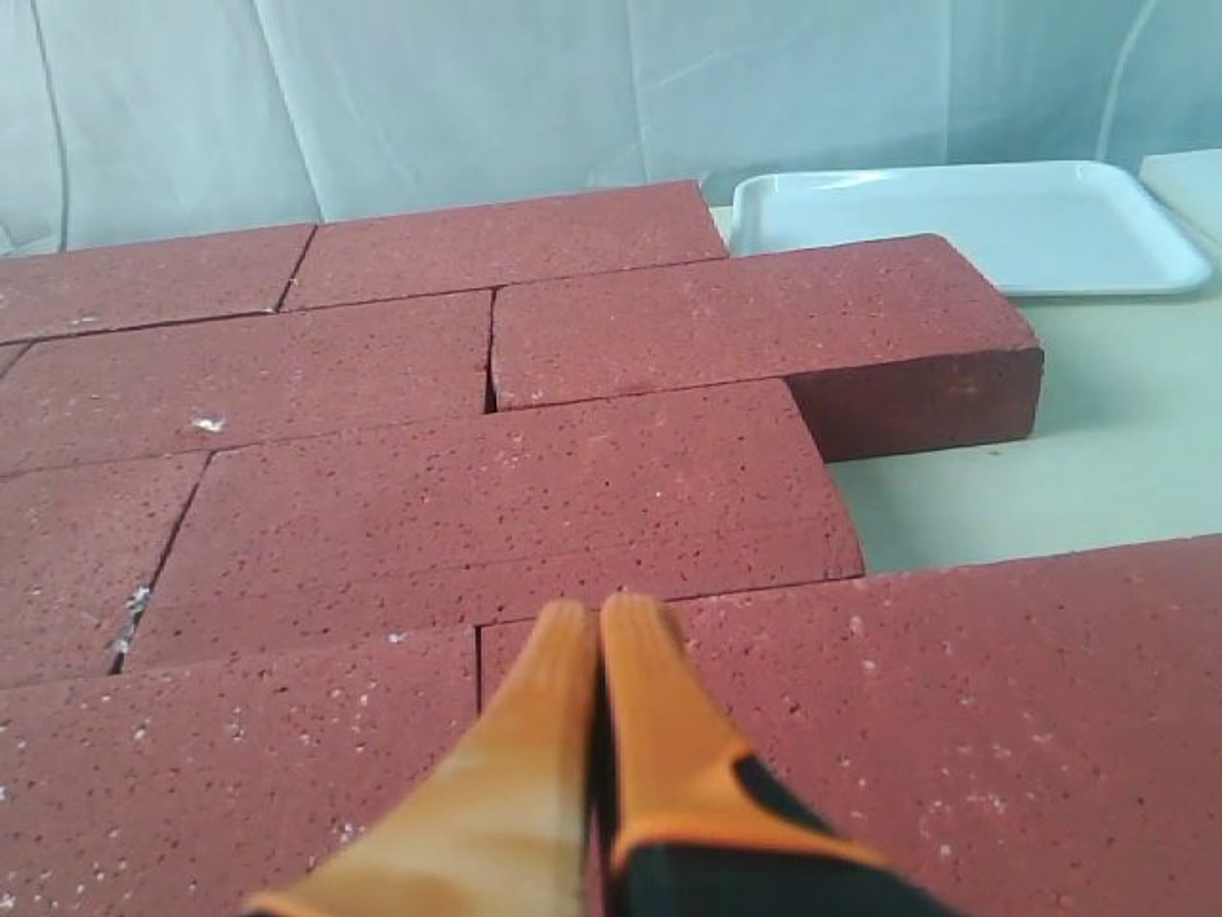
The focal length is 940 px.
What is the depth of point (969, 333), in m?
0.408
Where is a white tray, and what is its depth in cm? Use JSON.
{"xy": [1041, 228], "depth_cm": 59.7}
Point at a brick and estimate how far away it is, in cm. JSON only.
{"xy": [902, 354], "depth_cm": 39.9}
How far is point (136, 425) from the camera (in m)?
0.413
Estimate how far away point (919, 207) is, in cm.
63.9
